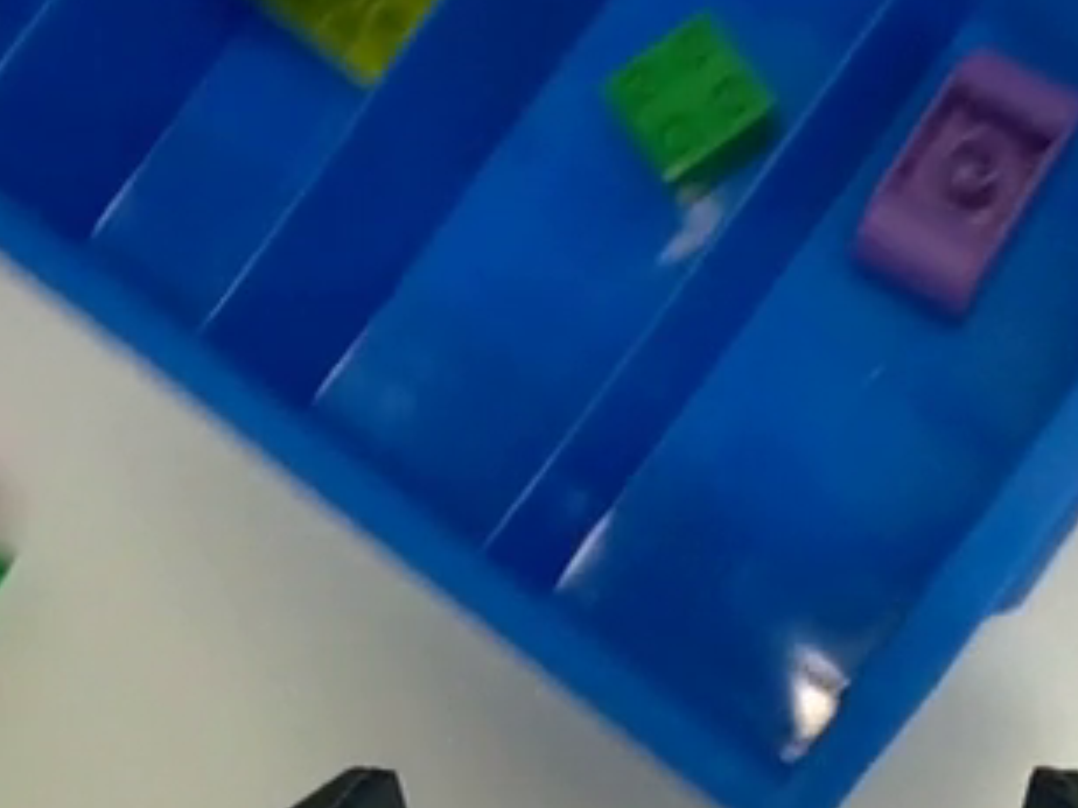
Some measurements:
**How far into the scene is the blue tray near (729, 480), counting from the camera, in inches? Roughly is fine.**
About 14 inches.

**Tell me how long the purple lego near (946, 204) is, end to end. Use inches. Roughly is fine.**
Estimated 2 inches.

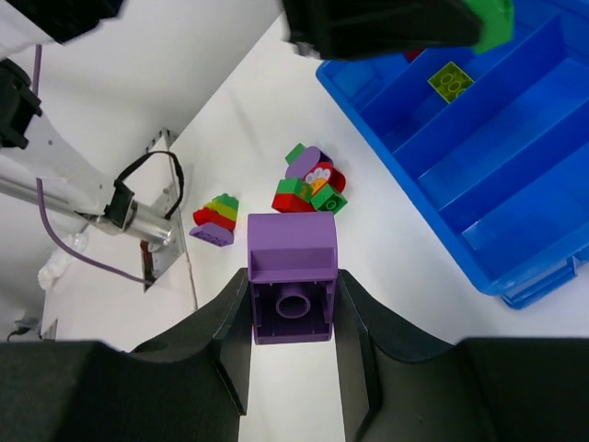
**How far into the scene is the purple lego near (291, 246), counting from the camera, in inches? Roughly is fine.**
About 5 inches.

